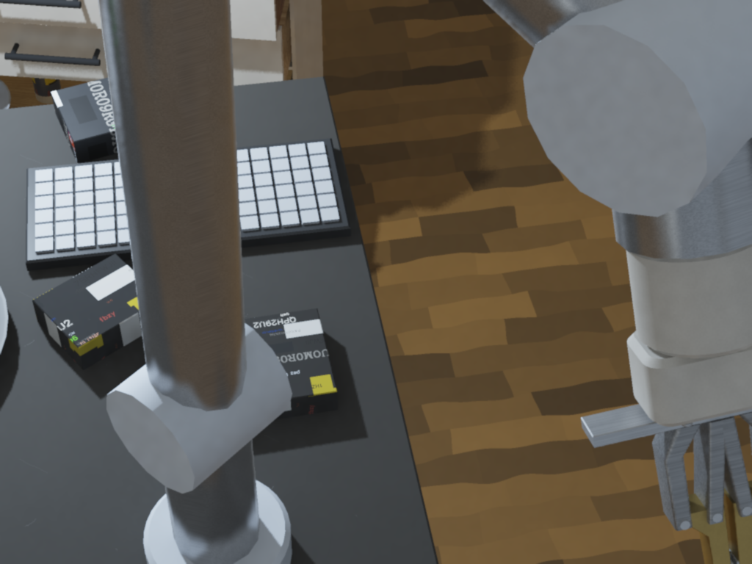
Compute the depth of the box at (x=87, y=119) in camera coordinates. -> 1400 millimetres
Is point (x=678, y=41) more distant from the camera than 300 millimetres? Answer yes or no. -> Yes
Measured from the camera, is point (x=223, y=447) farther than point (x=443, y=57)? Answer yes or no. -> No
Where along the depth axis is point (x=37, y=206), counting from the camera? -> 1332 millimetres
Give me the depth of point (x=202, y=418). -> 905 millimetres
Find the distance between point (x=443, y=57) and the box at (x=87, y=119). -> 1690 millimetres
